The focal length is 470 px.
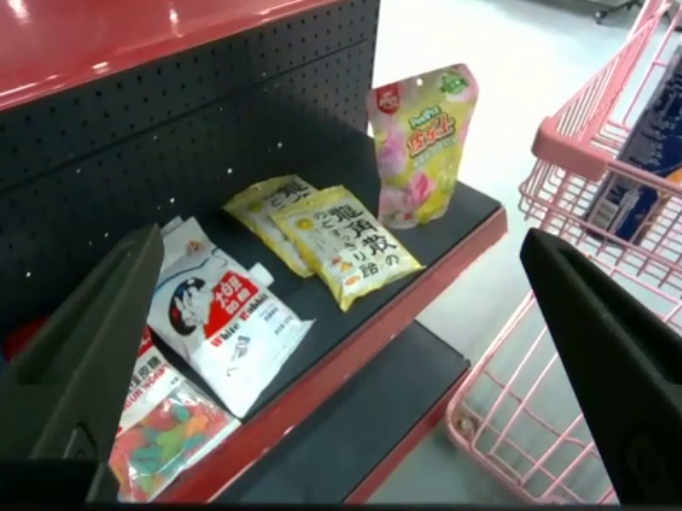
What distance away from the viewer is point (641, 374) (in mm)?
87

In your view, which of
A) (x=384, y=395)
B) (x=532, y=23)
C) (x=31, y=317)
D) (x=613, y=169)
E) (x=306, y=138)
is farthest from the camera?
(x=532, y=23)

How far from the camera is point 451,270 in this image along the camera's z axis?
0.651 metres

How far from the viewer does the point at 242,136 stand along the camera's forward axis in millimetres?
655

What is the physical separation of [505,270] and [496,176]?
63.2 cm

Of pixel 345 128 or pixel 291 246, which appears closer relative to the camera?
pixel 291 246

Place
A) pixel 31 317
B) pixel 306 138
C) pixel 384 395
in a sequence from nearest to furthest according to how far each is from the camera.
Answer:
pixel 31 317 < pixel 306 138 < pixel 384 395

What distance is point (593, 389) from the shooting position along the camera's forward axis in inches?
4.02

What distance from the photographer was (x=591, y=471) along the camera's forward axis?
88.1cm

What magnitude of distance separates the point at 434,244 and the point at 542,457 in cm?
49.2

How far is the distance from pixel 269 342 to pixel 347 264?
0.481 ft

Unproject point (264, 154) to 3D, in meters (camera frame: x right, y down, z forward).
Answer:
(-0.116, -0.153, 0.702)

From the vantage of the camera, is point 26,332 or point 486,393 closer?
point 26,332

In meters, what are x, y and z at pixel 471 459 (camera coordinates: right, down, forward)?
(0.256, 0.406, 0.931)

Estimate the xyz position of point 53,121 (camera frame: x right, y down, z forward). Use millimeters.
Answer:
(-298, -139, 462)

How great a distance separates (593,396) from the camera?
102mm

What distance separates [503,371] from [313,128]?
0.695 m

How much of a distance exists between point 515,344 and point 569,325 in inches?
42.83

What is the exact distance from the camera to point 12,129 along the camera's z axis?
1.434 feet

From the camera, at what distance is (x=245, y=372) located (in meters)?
0.481

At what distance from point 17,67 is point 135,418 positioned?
14.21 inches

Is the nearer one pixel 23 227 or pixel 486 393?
pixel 23 227

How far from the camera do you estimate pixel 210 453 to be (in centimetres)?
44.2
